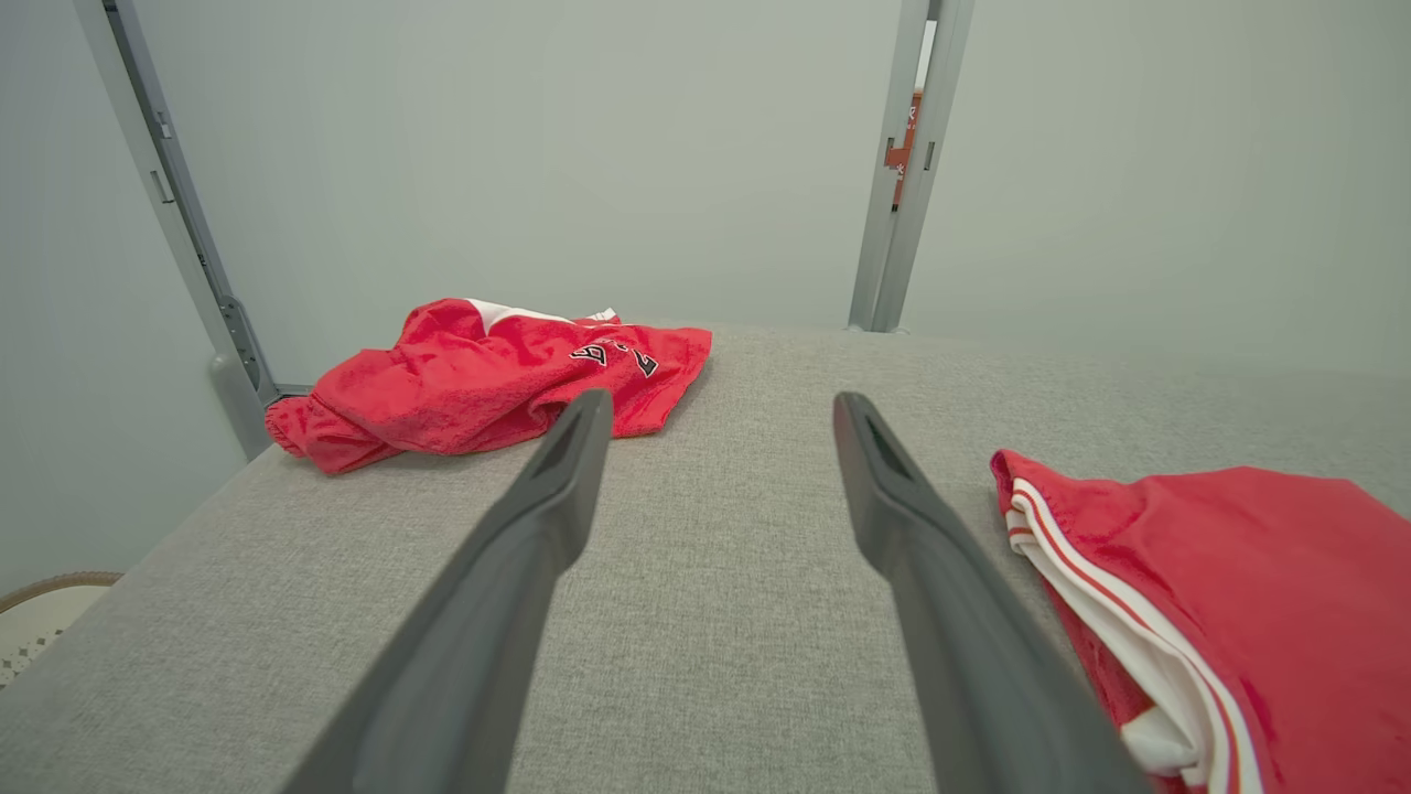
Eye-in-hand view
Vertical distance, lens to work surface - 0.207 m
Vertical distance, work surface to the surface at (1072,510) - 0.029 m
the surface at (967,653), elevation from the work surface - 0.148 m
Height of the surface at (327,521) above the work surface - 0.000 m
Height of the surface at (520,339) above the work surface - 0.025 m
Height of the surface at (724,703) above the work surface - 0.000 m
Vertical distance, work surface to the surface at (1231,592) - 0.030 m
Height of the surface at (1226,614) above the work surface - 0.030 m
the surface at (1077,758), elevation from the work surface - 0.150 m
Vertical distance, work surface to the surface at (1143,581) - 0.030 m
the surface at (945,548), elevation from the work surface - 0.148 m
